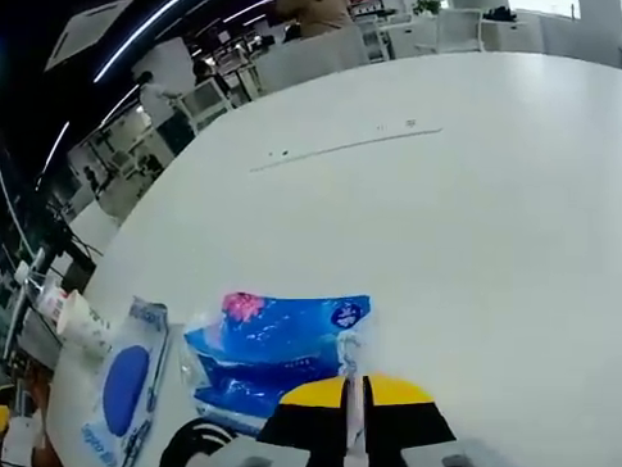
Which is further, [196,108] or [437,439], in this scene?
[196,108]

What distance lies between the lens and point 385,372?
0.157 meters

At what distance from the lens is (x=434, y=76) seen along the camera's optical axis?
53.6 cm

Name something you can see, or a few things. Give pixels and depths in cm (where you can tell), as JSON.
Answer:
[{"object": "table", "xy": [502, 211], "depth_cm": 20.5}, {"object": "blue packet", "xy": [280, 347]}, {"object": "insole pack", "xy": [125, 393]}]

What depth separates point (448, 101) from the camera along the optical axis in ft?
1.326

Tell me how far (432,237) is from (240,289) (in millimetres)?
191

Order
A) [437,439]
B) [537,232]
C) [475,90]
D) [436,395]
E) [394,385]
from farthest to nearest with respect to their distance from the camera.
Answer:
[475,90] > [537,232] > [436,395] > [394,385] > [437,439]

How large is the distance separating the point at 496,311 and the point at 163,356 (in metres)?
0.310

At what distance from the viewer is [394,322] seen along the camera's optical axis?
18.0cm

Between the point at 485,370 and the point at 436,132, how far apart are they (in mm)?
319

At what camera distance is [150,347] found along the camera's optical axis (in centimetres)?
24.8

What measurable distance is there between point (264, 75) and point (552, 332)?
119.9 centimetres

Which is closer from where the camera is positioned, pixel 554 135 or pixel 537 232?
pixel 537 232

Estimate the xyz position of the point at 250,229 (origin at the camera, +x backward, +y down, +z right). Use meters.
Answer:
(-0.334, -0.006, -0.075)

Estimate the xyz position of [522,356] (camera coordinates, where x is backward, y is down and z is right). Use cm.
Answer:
(-12.1, 7.7, 13.3)

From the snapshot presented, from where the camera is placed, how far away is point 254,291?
256mm

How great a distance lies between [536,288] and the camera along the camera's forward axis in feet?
0.477

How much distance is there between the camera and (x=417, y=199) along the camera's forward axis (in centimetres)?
25.8
